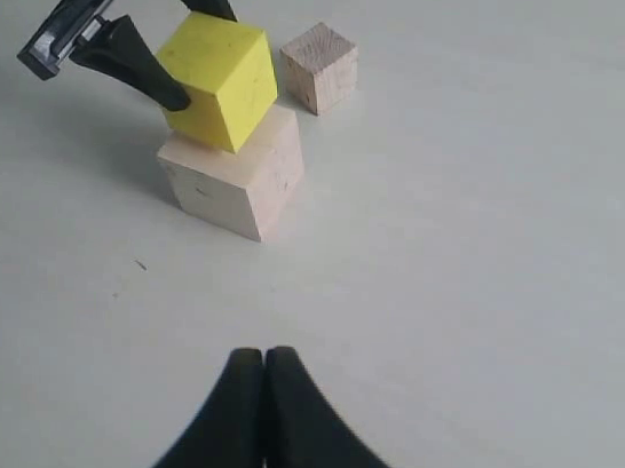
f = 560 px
If the small wood cube at pixel (x=321, y=60) were shoved sideways into the yellow cube at pixel (x=219, y=57), which side of the small wood cube at pixel (x=321, y=60) would take the hit, left or right, as the camera sees it?
[a] left [b] right
a
After img = np.flipud(img), which side of the small wood cube at pixel (x=321, y=60) is the yellow cube at pixel (x=219, y=57) on, left or right?
[a] left [b] right
a
